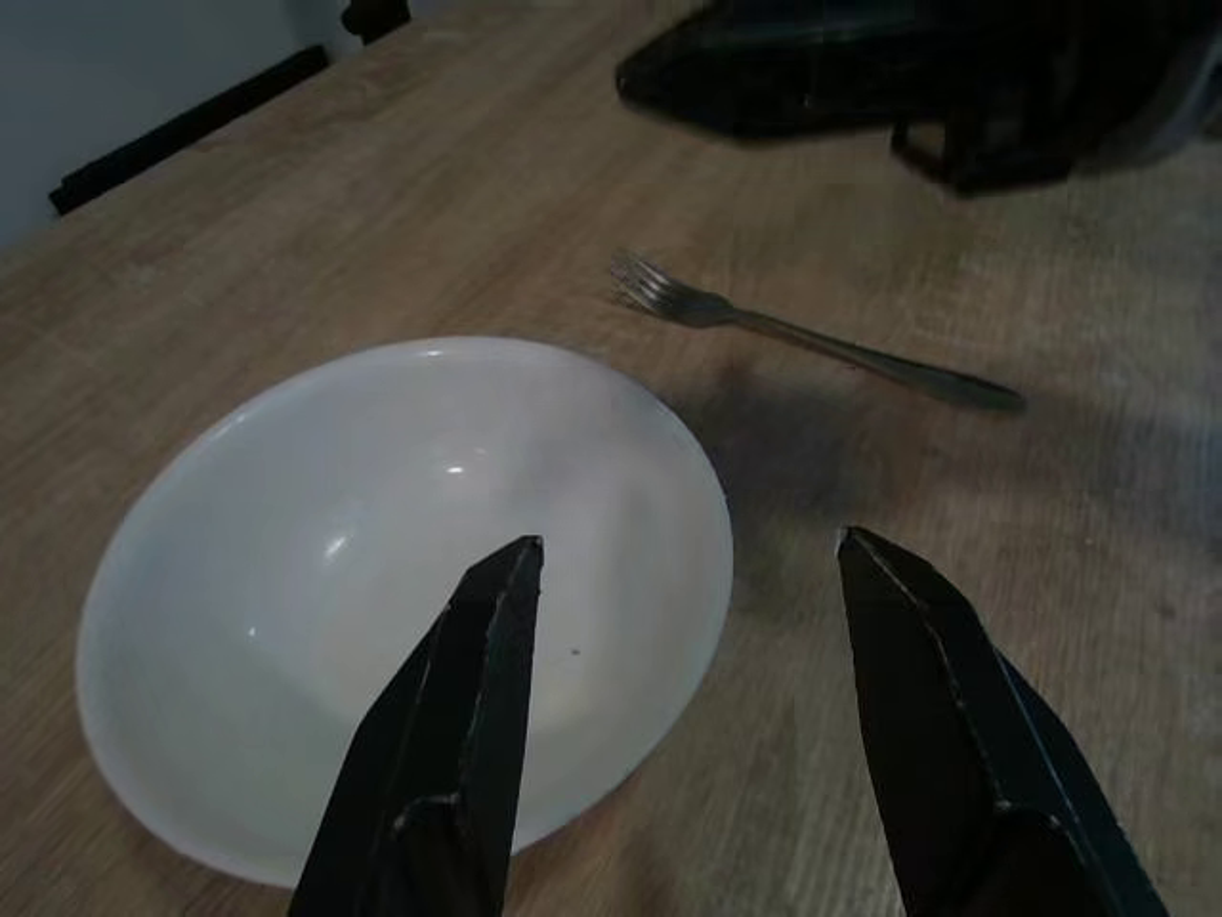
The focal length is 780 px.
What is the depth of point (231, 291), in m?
0.336
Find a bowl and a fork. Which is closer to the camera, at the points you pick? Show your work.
Bowl: pixel (273, 577), depth ≈ 21.2 cm
Fork: pixel (652, 291), depth ≈ 32.6 cm
Depths: 21.2 < 32.6
Closer to the camera: bowl
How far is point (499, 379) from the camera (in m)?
0.236
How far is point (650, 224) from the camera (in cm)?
36.4
